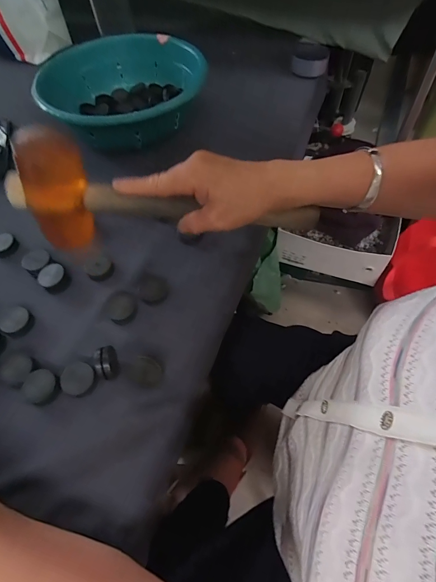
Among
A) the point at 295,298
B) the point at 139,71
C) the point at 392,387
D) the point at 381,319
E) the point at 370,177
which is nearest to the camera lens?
the point at 392,387

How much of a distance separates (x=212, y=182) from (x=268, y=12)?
2.158 feet

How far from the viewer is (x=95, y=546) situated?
0.255m

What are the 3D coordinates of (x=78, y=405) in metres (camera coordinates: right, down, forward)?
(-0.137, 0.112, 0.319)

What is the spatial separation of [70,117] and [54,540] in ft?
1.591

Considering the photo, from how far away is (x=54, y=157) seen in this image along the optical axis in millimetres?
286

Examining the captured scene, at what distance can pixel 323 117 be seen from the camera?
1042 millimetres

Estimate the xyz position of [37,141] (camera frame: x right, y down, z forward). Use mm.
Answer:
(-153, -127, 277)

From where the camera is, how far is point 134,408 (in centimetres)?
31.5

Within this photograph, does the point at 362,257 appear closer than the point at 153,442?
No

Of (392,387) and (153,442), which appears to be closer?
(392,387)

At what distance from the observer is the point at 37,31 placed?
71.0 cm

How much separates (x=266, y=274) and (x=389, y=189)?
504mm

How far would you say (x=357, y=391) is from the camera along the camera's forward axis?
0.259 m

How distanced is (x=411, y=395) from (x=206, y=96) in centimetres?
64.5

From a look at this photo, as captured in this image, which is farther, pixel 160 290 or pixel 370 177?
pixel 160 290

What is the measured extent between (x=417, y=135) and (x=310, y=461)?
5.519ft

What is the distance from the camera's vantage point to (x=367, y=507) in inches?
7.69

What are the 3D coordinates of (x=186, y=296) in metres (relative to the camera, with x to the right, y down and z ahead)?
(-0.038, 0.006, 0.390)

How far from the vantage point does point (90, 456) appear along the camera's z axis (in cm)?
29.6

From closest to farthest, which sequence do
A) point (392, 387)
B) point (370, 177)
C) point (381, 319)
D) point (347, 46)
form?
1. point (392, 387)
2. point (381, 319)
3. point (370, 177)
4. point (347, 46)

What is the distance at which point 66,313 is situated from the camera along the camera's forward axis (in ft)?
1.265

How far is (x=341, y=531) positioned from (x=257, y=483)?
57.3 cm
